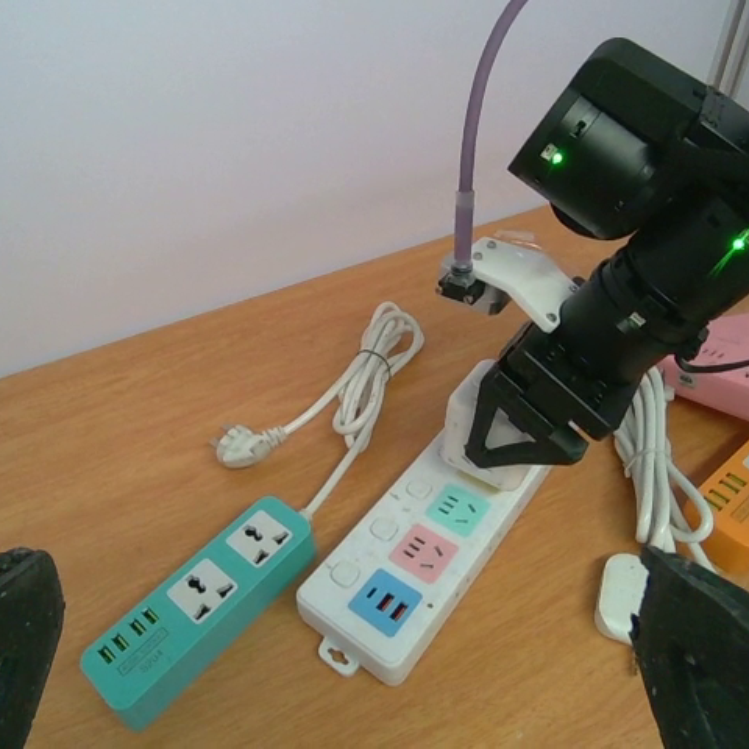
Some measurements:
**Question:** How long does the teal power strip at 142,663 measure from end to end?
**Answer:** 0.157 meters

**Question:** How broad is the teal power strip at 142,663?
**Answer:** 0.056 meters

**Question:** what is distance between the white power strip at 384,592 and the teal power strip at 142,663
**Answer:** 0.147 meters

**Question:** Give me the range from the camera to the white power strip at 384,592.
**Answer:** 0.372 meters

